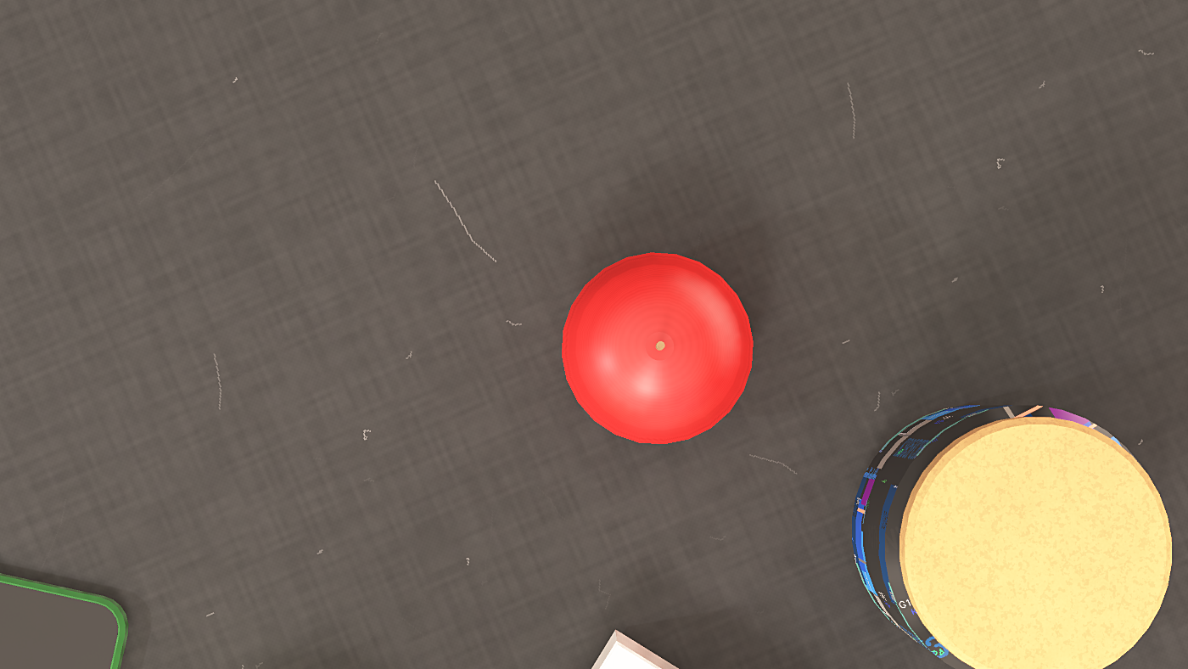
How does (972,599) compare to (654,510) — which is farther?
(654,510)

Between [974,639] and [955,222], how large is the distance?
16.6 centimetres

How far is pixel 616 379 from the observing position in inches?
27.02

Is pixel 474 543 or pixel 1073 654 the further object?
pixel 474 543

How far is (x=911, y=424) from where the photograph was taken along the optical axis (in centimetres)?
72.8

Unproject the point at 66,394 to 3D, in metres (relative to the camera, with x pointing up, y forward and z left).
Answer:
(-0.020, 0.738, 0.172)

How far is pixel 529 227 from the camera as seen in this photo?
0.740m

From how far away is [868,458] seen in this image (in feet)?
2.419

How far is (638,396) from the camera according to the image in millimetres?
686

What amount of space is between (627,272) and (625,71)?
81mm

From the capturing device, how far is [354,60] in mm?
741

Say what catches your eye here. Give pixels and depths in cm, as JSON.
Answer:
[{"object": "jar", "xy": [1012, 538], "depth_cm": 62.7}]

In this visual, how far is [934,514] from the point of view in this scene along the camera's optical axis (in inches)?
24.70

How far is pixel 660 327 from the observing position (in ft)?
2.242

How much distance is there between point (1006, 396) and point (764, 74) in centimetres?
13.2

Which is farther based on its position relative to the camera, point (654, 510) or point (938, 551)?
point (654, 510)

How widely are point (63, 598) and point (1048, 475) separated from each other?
0.317m

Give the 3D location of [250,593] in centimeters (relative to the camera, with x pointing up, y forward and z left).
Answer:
(-8.5, 73.6, 11.2)
